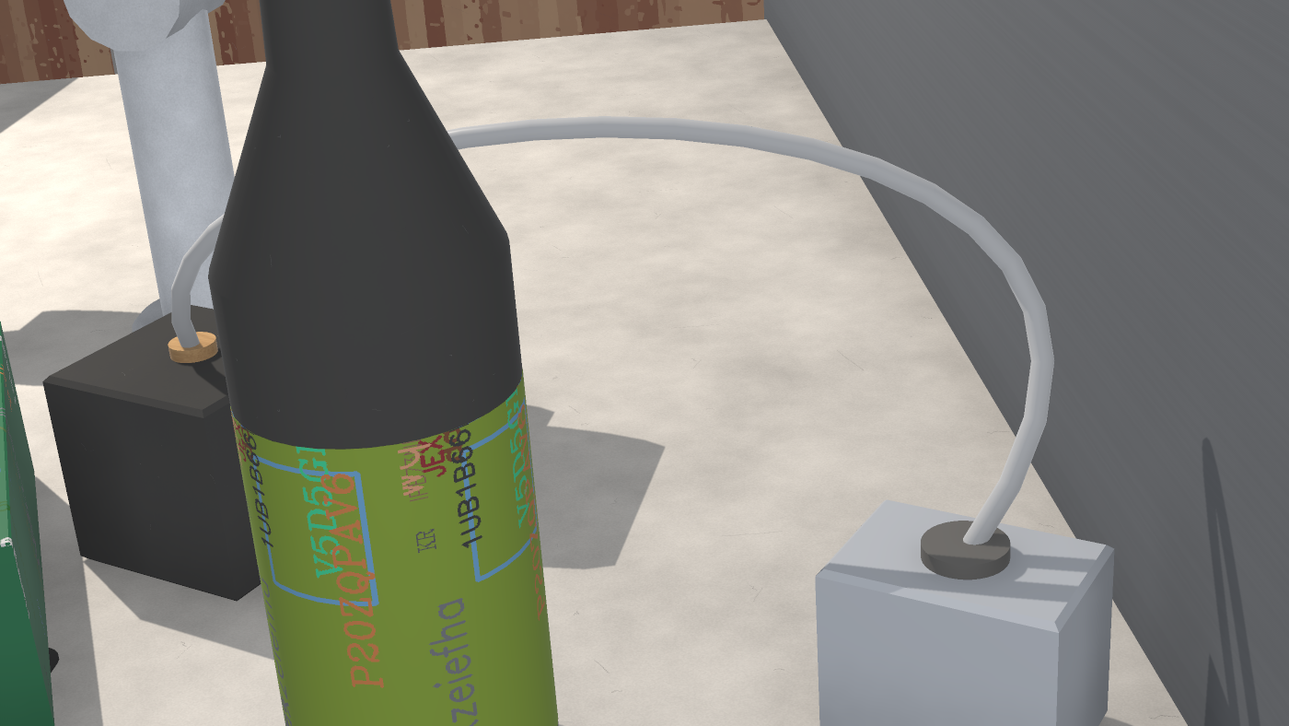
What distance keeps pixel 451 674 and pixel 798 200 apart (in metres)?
0.60

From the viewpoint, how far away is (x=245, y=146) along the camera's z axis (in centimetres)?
45.1

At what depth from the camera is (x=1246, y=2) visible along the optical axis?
47.5 cm

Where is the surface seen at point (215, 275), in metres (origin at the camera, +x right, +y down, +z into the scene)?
(-0.105, -0.022, 0.455)

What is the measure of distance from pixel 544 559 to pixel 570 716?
0.336 ft

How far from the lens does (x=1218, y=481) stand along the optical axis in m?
0.53

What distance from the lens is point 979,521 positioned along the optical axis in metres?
0.55

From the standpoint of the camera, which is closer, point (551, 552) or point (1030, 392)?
point (1030, 392)

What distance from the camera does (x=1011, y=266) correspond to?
55.1cm

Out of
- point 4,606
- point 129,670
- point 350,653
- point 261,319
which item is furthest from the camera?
point 129,670

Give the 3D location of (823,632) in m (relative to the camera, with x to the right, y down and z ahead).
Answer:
(0.054, 0.081, 0.561)

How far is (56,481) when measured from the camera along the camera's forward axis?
781 millimetres

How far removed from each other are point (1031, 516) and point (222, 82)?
0.84m

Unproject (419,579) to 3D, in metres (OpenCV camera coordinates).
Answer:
(-0.057, 0.055, 0.467)

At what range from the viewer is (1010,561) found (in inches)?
21.70

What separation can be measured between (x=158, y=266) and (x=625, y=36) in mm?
642

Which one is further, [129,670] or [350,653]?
[129,670]

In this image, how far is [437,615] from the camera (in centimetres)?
47.3

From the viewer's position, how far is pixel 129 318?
94.5 centimetres

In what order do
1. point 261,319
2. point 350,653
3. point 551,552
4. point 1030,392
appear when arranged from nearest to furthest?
point 261,319
point 350,653
point 1030,392
point 551,552

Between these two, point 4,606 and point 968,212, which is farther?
point 4,606

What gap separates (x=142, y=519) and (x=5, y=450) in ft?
0.21

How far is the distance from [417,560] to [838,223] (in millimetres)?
576
